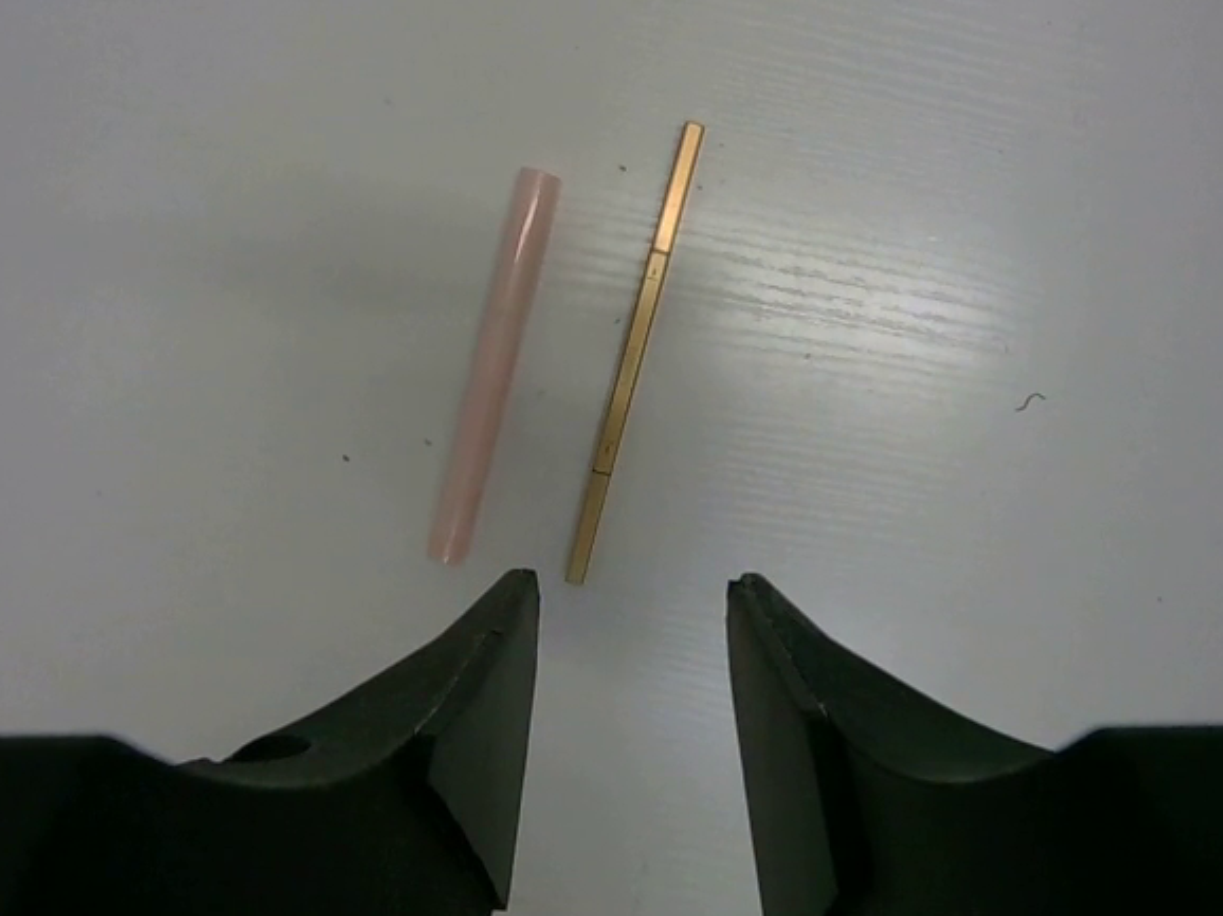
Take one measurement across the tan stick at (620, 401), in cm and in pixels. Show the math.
True size ≈ 15.4 cm
Edge pixels: (572, 583), (694, 123)
Apparent size = √((694 - 572)² + (583 - 123)²) = 476 px
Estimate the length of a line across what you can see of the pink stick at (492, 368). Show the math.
True size ≈ 13.2 cm
Edge pixels: (445, 561), (541, 170)
Apparent size = √((541 - 445)² + (561 - 170)²) = 403 px
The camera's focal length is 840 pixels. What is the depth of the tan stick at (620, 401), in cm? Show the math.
Distance from the camera = focal length × true size / apparent size = 840 × 15.4 / 476 = 27.2 cm
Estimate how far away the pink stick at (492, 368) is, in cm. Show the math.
Distance from the camera = focal length × true size / apparent size = 840 × 13.2 / 403 = 27.5 cm
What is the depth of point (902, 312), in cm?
26.7
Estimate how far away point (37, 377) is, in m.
0.278
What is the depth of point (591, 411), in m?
0.276
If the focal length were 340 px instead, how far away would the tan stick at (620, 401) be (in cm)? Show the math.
Distance from the camera = focal length × true size / apparent size = 340 × 15.4 / 476 = 11.0 cm
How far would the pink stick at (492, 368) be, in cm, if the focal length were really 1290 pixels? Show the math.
Distance from the camera = focal length × true size / apparent size = 1290 × 13.2 / 403 = 42.3 cm
